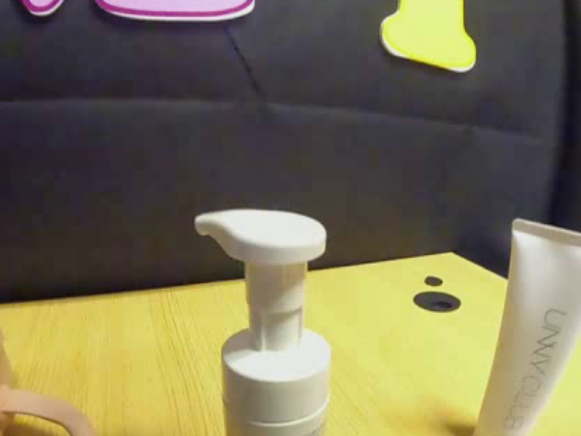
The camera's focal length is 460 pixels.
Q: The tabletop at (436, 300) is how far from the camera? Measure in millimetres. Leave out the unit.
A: 478
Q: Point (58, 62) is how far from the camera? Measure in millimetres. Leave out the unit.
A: 347
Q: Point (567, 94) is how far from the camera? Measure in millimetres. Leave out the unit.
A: 618
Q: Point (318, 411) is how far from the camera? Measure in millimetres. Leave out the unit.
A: 151
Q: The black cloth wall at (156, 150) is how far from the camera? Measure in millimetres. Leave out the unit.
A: 420
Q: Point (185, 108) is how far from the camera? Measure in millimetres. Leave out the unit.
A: 414
